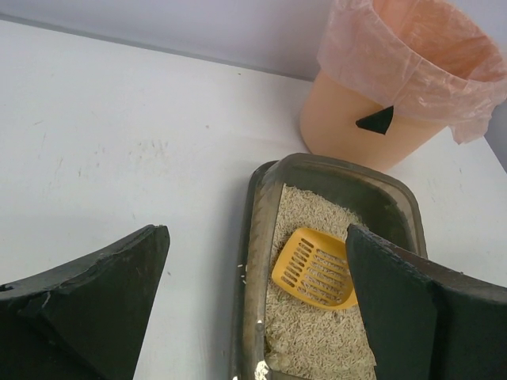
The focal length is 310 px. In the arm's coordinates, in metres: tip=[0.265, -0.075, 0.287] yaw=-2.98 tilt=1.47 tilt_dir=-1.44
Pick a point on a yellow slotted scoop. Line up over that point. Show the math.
Yellow slotted scoop: at (310, 271)
Where the gripper would land: (180, 326)
Offset right in the image ≈ 0.166 m
Offset up in the image ≈ 0.081 m
Image right, in the arm's axes = (cos(yaw), sin(yaw)) = (cos(-2.98), sin(-2.98)) = (-0.987, -0.161)
Image up, in the arm's axes = (-sin(yaw), cos(yaw)) = (0.161, -0.987)
Move = offset right · image right + offset up · image up = 0.166 · (-0.987, -0.161) + 0.081 · (0.161, -0.987) = (-0.151, -0.107) m
Goal = tip + move = (0.265, -0.075) + (-0.151, -0.107) = (0.114, -0.182) m
Length of the move = √((-0.151)² + (-0.107)²) = 0.185 m
Lined up before the move (within 0.02 m)? 0.185 ≥ 0.02, so no
